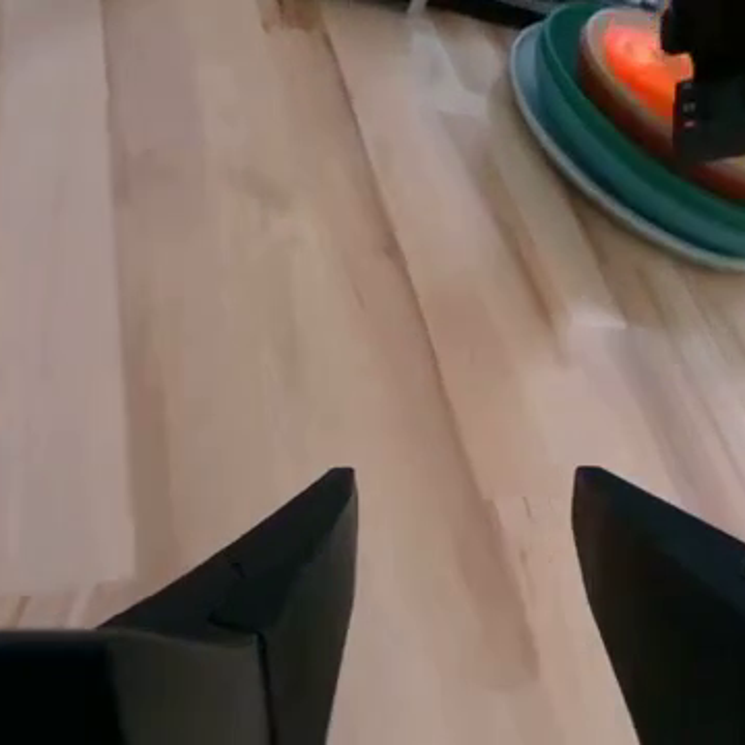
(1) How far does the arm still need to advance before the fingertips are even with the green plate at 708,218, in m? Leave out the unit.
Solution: 0.328
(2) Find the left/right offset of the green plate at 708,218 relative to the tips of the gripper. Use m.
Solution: right: 0.172
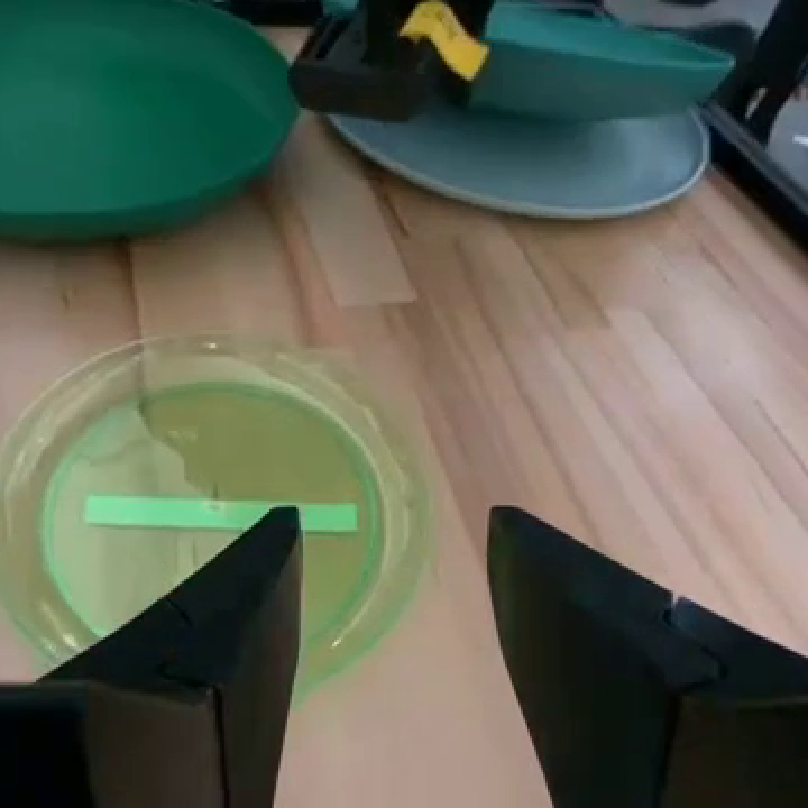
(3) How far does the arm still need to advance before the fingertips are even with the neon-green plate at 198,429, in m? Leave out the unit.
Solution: 0.171
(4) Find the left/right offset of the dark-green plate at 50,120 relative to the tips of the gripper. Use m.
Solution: left: 0.172
